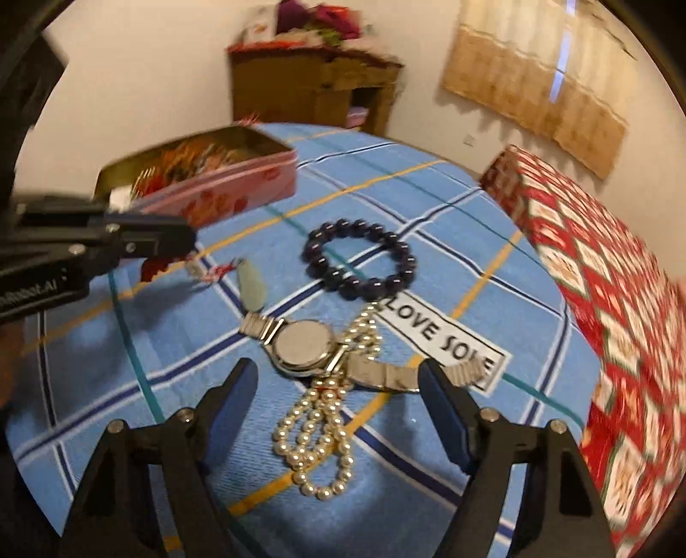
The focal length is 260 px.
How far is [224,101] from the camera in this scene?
106.7cm

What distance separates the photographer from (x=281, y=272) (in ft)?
0.592

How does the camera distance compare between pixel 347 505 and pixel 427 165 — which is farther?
pixel 427 165

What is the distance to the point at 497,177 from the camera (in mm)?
889

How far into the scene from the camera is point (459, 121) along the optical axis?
156.4 cm

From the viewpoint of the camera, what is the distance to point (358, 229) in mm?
212

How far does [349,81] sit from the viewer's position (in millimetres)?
972

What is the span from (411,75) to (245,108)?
4.386ft

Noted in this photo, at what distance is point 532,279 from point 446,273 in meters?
0.094

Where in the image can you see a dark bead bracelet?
(358, 264)

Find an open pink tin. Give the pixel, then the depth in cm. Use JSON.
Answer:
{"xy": [223, 189], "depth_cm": 19.4}

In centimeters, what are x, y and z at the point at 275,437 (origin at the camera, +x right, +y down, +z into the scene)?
(-2.8, 6.7, 10.6)

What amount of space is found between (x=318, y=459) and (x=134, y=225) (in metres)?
0.136

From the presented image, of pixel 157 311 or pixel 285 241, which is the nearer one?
pixel 157 311

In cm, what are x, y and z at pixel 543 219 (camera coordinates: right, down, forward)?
(37.6, -13.1, 35.0)

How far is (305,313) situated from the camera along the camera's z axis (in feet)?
0.528

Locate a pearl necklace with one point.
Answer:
[320,438]

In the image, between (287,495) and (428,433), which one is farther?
(428,433)

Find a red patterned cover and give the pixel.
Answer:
(600, 279)

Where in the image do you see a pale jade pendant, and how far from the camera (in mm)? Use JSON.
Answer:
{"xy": [253, 288], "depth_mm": 167}

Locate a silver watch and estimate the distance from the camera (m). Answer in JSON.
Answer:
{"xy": [305, 346], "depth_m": 0.134}

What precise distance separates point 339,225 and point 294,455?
0.552 feet

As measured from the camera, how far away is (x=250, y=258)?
18.5 centimetres
